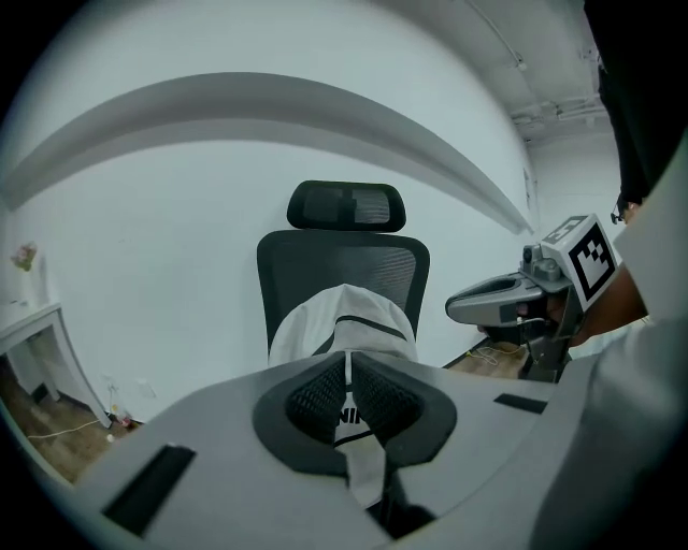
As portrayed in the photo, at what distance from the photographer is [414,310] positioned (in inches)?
19.25

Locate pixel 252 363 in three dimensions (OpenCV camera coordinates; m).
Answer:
(-0.335, 0.321, 0.495)

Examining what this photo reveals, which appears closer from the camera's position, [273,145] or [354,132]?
[273,145]

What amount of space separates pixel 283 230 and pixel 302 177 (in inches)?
7.47

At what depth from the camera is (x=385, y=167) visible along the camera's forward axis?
595mm

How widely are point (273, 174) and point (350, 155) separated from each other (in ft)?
0.970

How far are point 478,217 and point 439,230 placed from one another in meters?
0.542

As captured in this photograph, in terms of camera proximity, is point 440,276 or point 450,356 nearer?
point 440,276

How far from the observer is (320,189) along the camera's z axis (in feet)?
1.549

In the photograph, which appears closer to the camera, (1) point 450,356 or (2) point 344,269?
(2) point 344,269

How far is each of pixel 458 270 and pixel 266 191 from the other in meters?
1.087

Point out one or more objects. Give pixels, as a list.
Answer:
- bag (342, 319)

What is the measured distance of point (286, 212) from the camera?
1.568 ft

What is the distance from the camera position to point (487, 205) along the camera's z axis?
3.297 ft

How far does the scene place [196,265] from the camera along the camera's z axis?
15.41 inches

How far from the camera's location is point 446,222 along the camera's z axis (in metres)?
0.794

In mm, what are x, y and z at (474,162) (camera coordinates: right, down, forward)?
(684, -594, 619)

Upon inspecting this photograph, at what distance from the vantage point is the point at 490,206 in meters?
1.034
